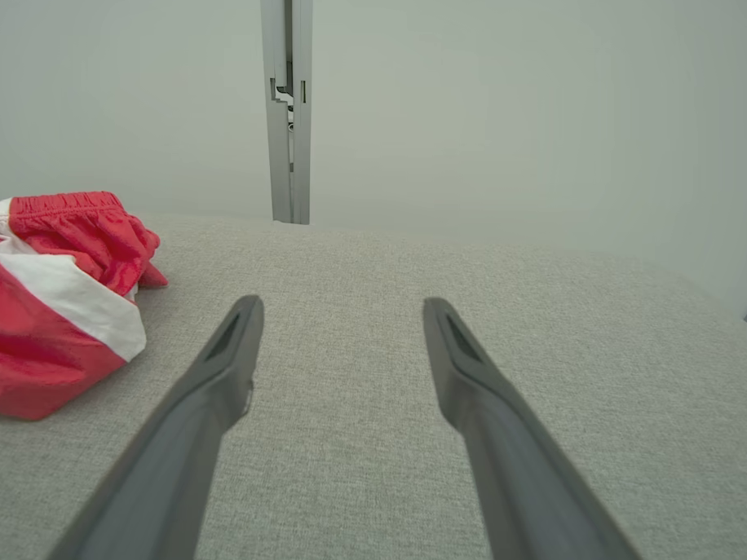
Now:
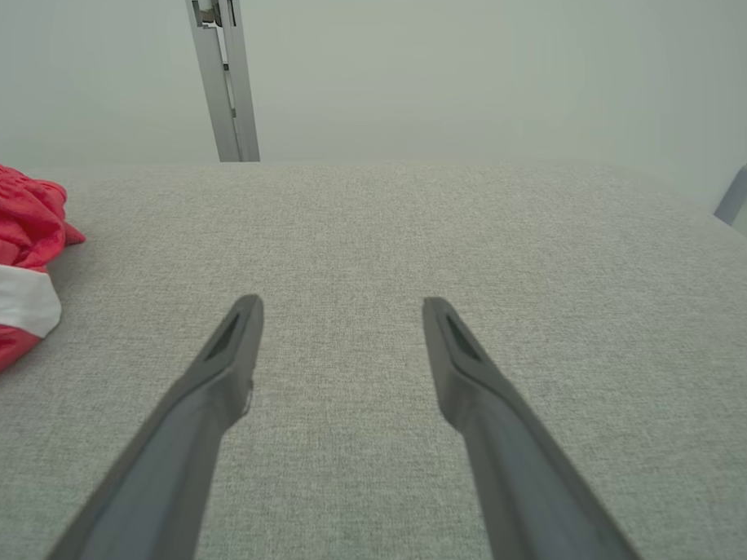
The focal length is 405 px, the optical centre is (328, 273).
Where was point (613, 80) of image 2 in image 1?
[649, 180]
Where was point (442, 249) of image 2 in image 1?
[488, 331]
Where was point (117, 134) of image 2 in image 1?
[182, 184]
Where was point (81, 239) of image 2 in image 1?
[163, 281]
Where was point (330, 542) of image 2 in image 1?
out of view
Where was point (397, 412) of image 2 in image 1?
[448, 481]
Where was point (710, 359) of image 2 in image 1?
[738, 464]
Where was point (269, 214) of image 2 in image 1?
[329, 280]
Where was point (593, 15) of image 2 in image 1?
[632, 122]
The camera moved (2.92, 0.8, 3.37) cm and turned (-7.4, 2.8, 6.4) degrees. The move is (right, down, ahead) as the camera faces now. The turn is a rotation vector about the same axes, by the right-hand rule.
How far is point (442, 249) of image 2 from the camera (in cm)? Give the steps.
In image 1: (488, 331)
Lens distortion: small
With the camera's turn undone = (488, 331) rotated by (7.4, -2.8, -6.4) degrees = (467, 261)
Disparity in x = 467 − 442 = 25 px
Pixels from centre = 467 − 328 = 139 px
Depth = (focal length × move right − pixels from centre × move ahead) / disparity = (405 × 2.92 − 139 × 3.37) / 25 = (1182.6 − 468.43) / 25 = 714.17 / 25 = 28.6 cm
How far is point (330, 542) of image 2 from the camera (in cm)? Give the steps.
In image 1: out of view, so can't triangulate
Depth by eye ≈ 15.1 cm
